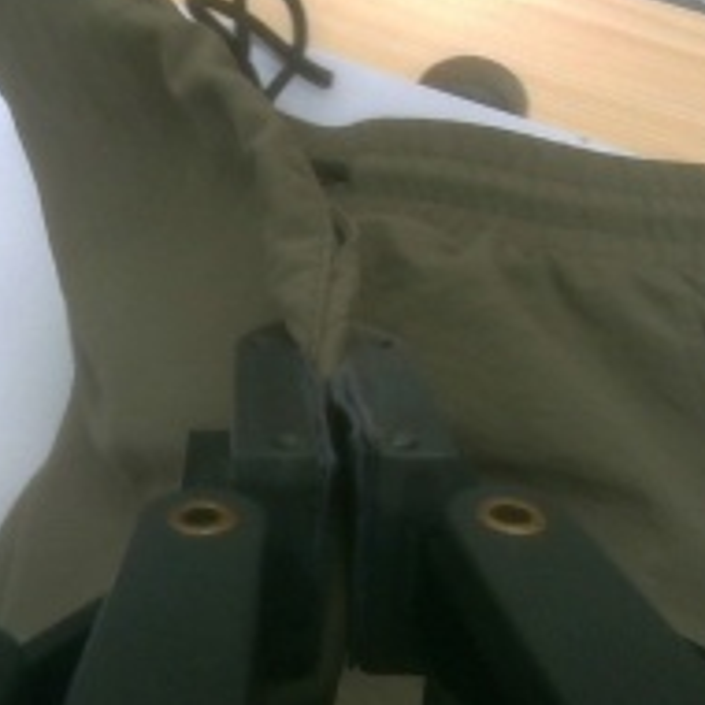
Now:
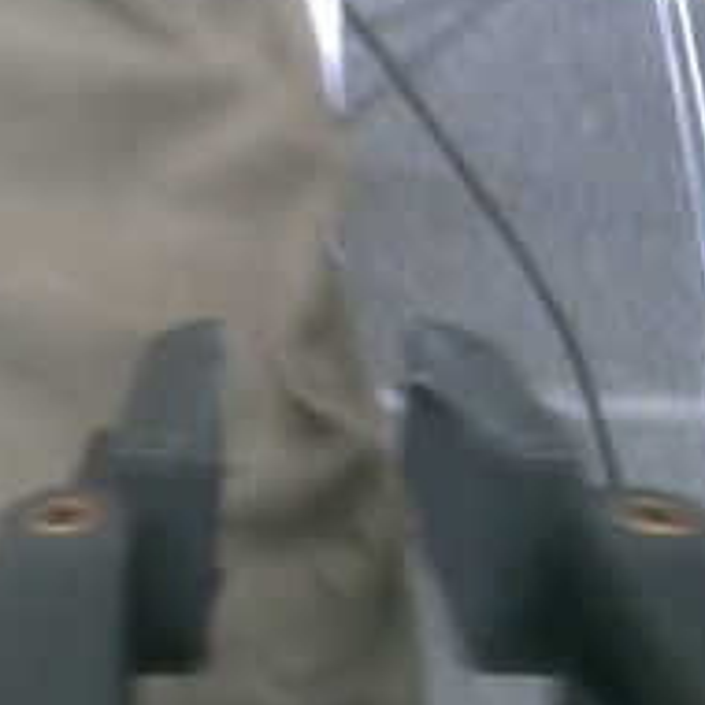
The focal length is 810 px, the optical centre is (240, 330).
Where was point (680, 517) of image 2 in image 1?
on the gripper
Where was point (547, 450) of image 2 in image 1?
on the gripper
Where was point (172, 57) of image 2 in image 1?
out of view
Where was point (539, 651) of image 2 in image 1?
on the gripper
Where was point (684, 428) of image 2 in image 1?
out of view
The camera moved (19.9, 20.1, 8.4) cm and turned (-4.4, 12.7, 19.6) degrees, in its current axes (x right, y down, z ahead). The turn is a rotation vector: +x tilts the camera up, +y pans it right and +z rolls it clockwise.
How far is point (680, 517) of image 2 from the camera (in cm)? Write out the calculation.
Match in image 1: it moves with the camera, so can't triangulate
Estimated depth ≈ 7.1 cm
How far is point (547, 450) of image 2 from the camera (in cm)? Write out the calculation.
Match in image 1: it moves with the camera, so can't triangulate
Estimated depth ≈ 7.5 cm
